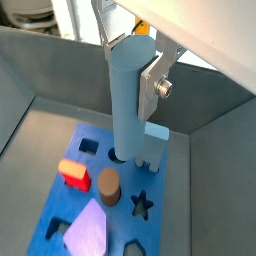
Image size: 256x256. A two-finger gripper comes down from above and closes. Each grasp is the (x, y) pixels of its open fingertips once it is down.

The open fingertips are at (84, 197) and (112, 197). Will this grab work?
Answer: No

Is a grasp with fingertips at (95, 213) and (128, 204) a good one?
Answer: No

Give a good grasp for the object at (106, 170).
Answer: [[93, 193], [124, 184]]

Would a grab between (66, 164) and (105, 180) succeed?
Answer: No

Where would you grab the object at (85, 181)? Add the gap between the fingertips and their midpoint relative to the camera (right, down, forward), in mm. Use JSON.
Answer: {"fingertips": [[61, 185], [90, 168]], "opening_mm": 61, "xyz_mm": [-98, 74, 314]}

